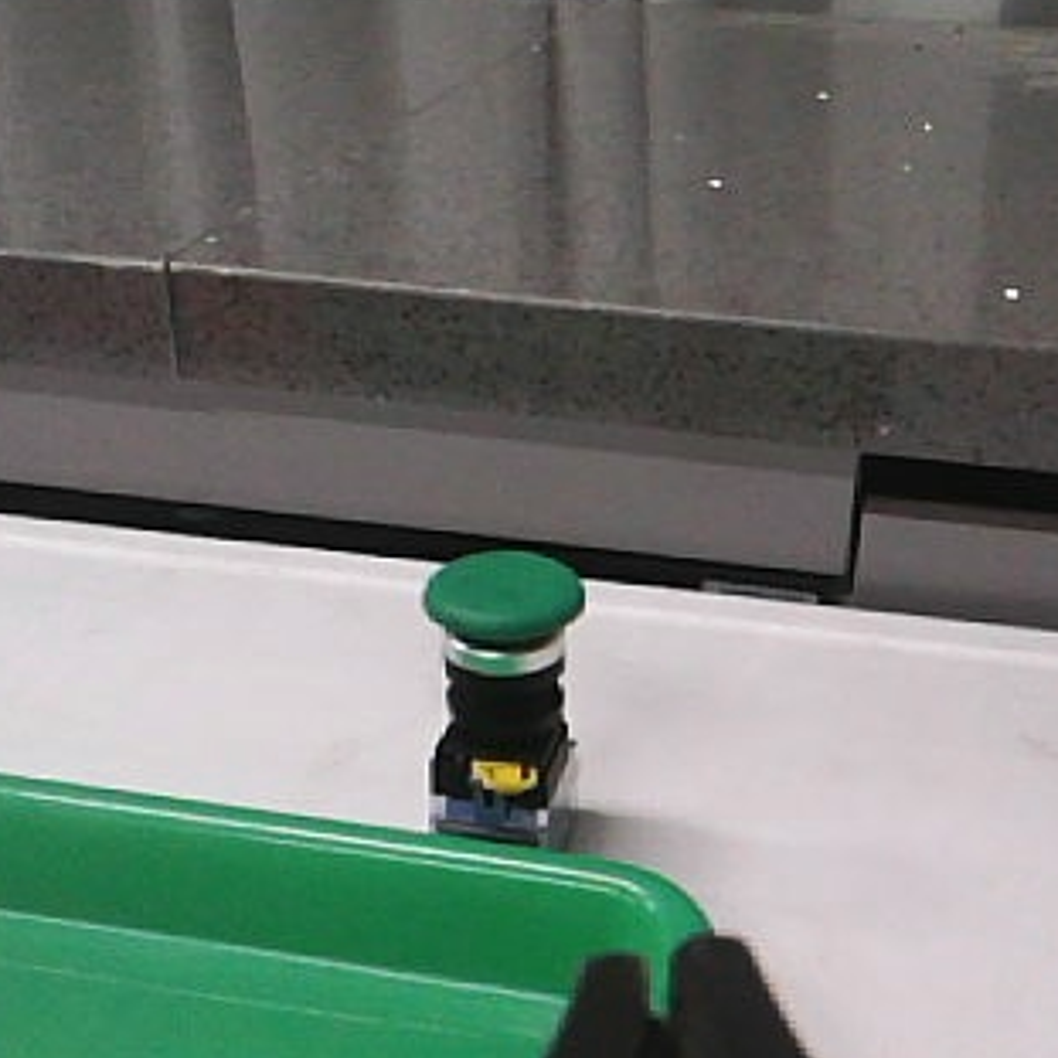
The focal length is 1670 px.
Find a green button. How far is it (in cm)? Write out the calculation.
Pixel: (505, 597)
Edge pixels: (426, 598), (583, 598)
Span in pixels = 583 - 426 = 157 px
Physical span ≈ 3.6 cm
Depth = focal length * physical span / span in pixels = 1670 * 3.6 / 157 = 38.3 cm
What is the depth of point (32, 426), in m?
0.58
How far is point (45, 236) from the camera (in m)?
0.56
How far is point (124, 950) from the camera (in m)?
0.39
